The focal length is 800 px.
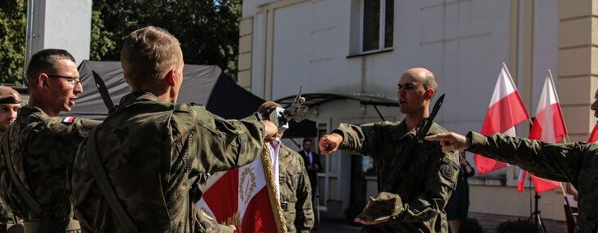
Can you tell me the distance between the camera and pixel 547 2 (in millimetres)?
14509

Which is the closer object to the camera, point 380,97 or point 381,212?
point 381,212

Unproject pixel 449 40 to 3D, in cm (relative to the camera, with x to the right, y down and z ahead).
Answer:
(308, -155, 1628)

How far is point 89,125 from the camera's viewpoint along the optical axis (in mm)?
4048

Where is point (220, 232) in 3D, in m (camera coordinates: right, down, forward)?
(-0.34, 0.51, 3.51)

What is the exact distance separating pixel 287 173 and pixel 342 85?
11.9m

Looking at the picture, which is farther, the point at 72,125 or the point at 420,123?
the point at 420,123

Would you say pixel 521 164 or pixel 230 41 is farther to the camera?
pixel 230 41

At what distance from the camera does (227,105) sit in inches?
536

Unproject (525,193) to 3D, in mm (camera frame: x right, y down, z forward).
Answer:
(4147, 1405, 14481)

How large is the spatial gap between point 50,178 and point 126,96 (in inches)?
45.0

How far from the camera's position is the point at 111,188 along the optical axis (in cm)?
293

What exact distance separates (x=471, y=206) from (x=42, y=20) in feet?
28.4

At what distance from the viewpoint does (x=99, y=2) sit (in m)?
39.6

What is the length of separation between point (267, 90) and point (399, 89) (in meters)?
16.1

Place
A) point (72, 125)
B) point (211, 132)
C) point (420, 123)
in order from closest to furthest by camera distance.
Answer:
point (211, 132)
point (72, 125)
point (420, 123)

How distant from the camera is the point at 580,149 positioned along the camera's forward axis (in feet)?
13.9

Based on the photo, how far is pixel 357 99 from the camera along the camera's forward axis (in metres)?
16.7

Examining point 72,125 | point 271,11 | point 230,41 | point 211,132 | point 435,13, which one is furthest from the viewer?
point 230,41

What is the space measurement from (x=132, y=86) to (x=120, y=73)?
10437 mm

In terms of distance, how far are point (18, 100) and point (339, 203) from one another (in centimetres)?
1386

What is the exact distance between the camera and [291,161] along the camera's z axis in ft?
23.8

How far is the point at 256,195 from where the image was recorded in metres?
5.18
